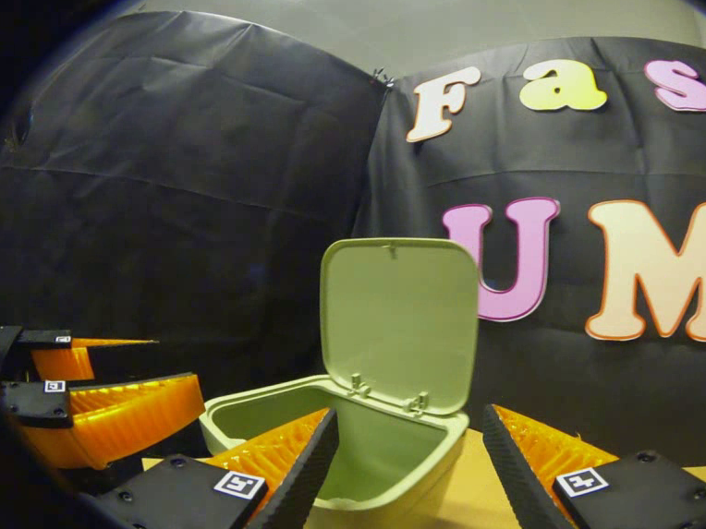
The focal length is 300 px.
**Along the viewing direction, how far away is the spot at x=231, y=88, in inches?**
27 inches.

**Along the viewing direction, how far away is the spot at x=451, y=143, in inches?**
30 inches.

**Along the viewing direction, how far away is the spot at x=558, y=237, in inches?**
20 inches.

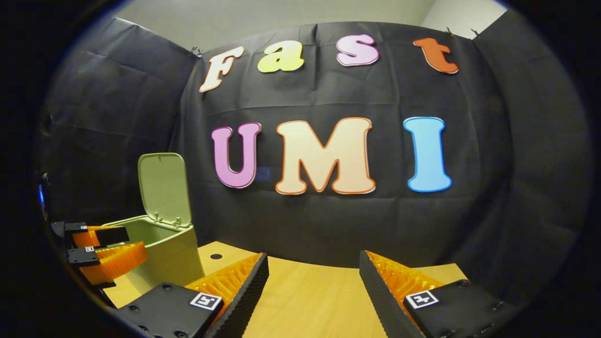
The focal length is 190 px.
**Along the viewing direction, how far away is the spot at x=245, y=189, in inches?**
32 inches.

**Along the viewing direction, how far away is the spot at x=319, y=53, in inches?**
30 inches.

**Along the viewing direction, how far away is the spot at x=213, y=113, in inches?**
35 inches.

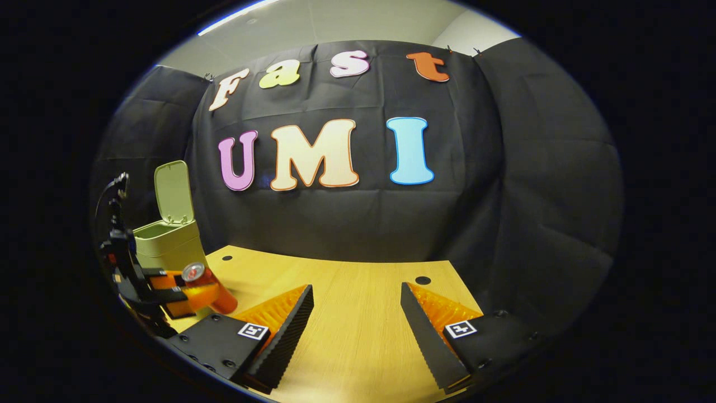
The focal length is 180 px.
**Along the viewing direction, how far away is the spot at x=315, y=120, in inches?**
27 inches.

**Along the viewing direction, how far away is the spot at x=258, y=220, in inches?**
30 inches.

**Along the viewing direction, how far away is the spot at x=342, y=92, in inches?**
26 inches.

